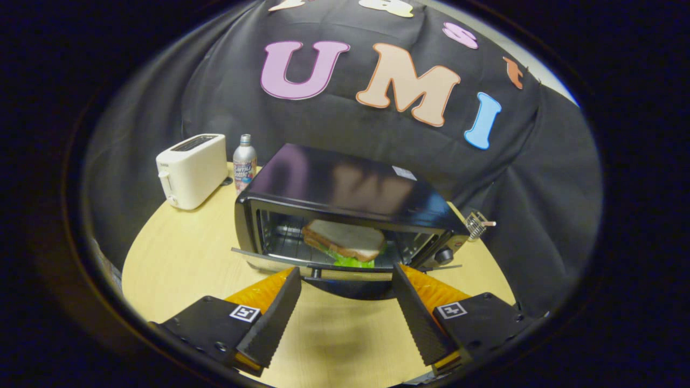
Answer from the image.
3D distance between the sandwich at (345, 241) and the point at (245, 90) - 68.2 cm
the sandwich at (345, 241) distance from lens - 25.3 cm
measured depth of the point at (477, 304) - 5.9 cm
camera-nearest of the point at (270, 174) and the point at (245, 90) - the point at (270, 174)
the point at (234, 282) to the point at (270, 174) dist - 21.9 cm
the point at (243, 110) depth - 49.0 cm
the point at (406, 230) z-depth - 20.1 cm
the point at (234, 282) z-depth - 22.1 cm
